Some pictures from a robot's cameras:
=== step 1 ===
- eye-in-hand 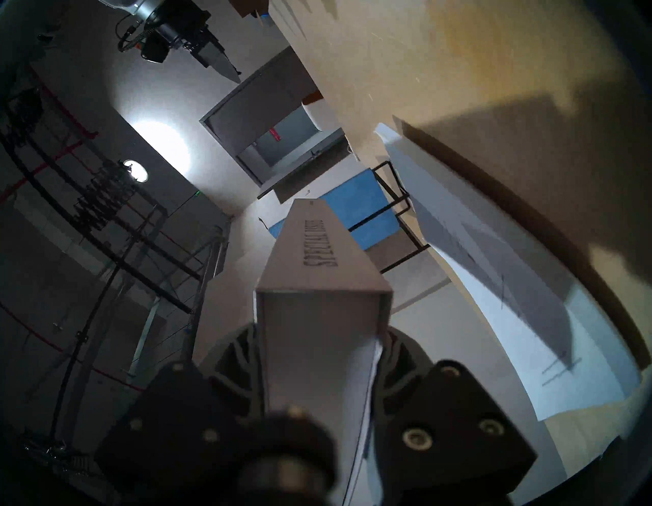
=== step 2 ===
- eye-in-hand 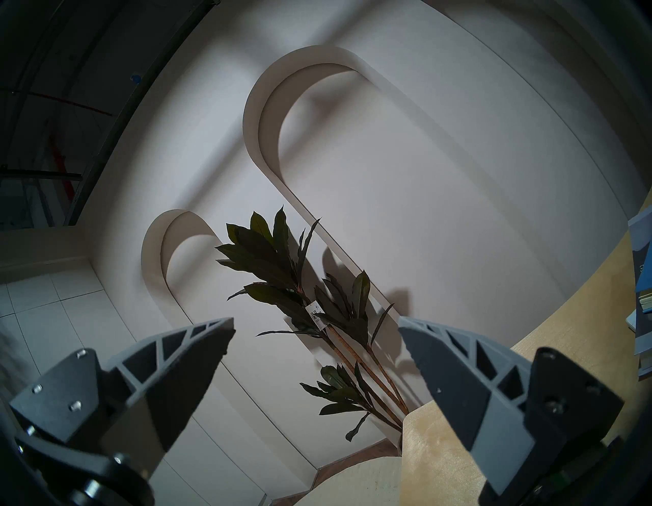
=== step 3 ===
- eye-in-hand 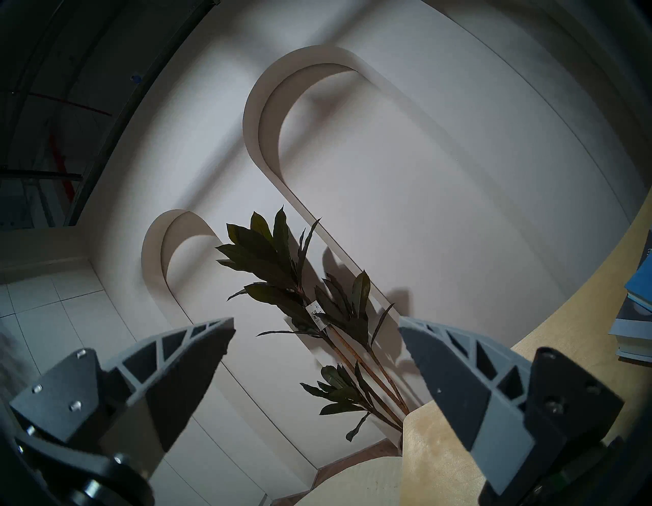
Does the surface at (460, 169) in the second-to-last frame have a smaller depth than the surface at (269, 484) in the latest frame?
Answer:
yes
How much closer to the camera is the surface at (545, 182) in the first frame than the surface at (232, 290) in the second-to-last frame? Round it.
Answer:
1.6 metres
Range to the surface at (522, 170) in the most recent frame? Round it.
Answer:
1.0 metres
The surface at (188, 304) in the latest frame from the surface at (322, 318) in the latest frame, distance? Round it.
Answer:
1.3 metres
